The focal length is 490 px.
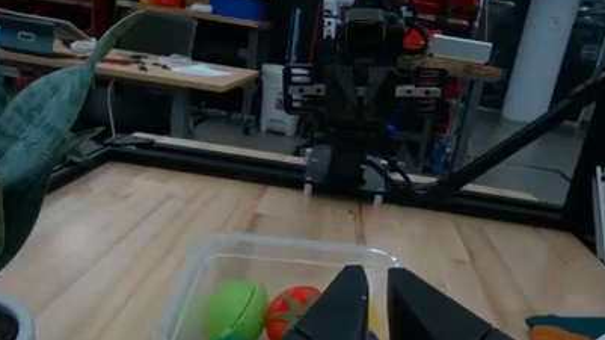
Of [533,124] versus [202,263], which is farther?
[533,124]

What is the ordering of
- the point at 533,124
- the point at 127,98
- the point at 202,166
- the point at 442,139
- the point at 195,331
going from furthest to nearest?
the point at 442,139, the point at 127,98, the point at 202,166, the point at 533,124, the point at 195,331

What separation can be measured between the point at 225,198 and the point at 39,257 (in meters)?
0.27

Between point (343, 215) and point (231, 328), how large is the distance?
14.66 inches

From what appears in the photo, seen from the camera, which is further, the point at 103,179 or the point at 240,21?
the point at 240,21

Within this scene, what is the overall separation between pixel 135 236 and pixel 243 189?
229mm

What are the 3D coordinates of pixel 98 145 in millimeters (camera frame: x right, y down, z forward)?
(-329, -37, 819)

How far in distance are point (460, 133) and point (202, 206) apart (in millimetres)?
2269

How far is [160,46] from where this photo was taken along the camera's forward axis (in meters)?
3.39

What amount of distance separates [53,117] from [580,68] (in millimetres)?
5848

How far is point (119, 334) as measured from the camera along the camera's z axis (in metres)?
0.38

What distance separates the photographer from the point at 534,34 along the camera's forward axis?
16.773 feet

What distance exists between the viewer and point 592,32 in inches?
198.20

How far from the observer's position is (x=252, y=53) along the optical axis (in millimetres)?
5133

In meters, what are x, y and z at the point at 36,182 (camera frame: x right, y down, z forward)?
(-0.126, 0.006, 0.240)

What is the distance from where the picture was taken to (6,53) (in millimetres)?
2546

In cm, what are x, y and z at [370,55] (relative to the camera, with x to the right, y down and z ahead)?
(7.9, -13.1, 57.3)

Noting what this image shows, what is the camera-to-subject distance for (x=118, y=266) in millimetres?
486

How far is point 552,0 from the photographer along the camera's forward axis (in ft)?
16.55

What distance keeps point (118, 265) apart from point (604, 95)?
0.69m

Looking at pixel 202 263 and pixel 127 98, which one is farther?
pixel 127 98

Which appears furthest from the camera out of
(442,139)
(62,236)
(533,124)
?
(442,139)

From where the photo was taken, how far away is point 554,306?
0.51m
